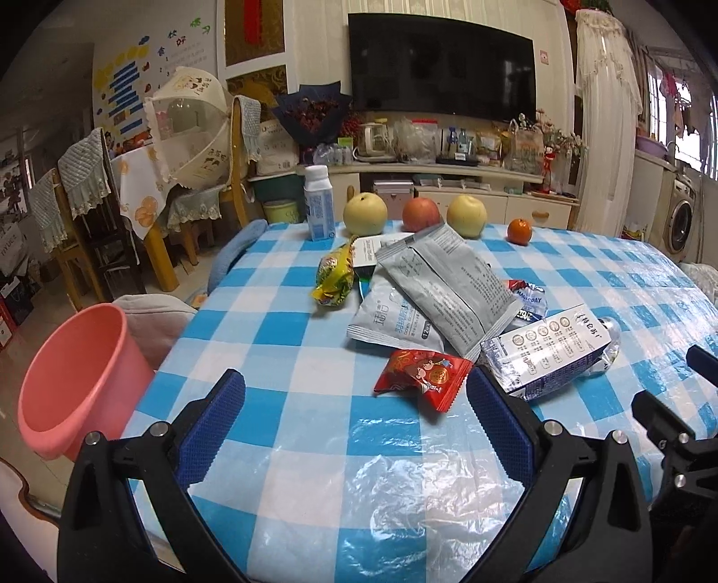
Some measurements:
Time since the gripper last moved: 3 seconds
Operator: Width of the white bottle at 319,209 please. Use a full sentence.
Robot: The true width of the white bottle at 319,209 is 4.9 cm.
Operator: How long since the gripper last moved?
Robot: 3 seconds
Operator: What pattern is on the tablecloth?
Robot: The tablecloth has a blue and white checked pattern.
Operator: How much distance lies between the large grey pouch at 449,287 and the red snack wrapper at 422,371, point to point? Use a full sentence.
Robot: The Euclidean distance from the large grey pouch at 449,287 to the red snack wrapper at 422,371 measures 9.6 cm.
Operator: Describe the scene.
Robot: A gripper reaches over a covered table holding fruit, a bottle, a box and several packets. Behind it is a home interior with a wall-mounted TV above a cluttered cabinet, and a dining table and chairs to the left. A pink bucket sits beside the table and a washing machine is at the right.
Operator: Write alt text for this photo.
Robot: A black gripper with blue pads faces snack packets and fruit on a checked tablecloth in a living room.
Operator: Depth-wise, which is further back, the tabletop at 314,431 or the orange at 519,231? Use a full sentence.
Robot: Comparing the tabletop at 314,431 with the orange at 519,231, the object at greater depth is the orange.
